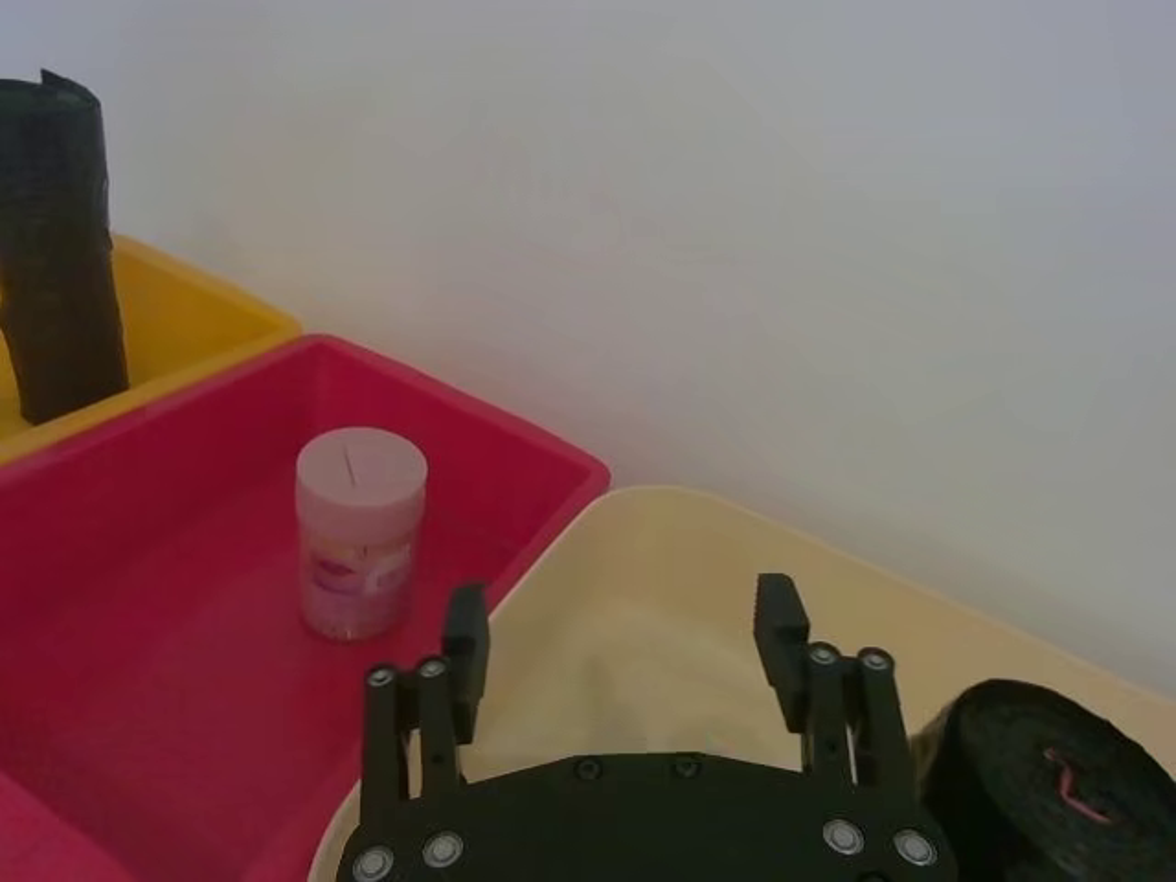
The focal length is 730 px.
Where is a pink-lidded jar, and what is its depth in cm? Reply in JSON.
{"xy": [361, 476], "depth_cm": 27.2}
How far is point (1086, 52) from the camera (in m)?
0.255
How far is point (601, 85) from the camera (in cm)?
32.9
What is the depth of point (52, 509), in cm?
26.7
